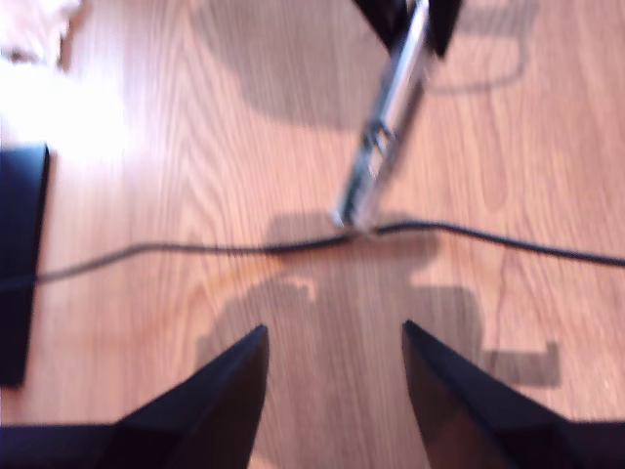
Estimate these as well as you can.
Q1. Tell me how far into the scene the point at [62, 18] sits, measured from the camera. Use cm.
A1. 35.8 centimetres.

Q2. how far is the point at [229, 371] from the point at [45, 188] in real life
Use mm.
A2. 323 millimetres.

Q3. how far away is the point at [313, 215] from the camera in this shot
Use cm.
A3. 26.4 centimetres.

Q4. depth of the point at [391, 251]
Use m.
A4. 0.244 metres.

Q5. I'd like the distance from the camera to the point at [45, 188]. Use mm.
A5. 346 millimetres.

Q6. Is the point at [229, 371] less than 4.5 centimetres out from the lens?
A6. No.

